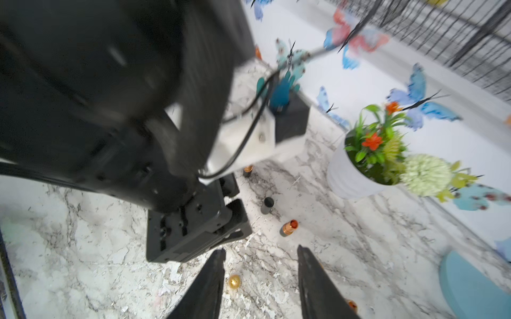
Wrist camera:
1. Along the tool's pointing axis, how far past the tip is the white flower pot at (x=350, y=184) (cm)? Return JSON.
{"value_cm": 23.3}
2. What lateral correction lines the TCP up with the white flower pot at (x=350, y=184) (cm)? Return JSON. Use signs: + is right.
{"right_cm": 18.2}
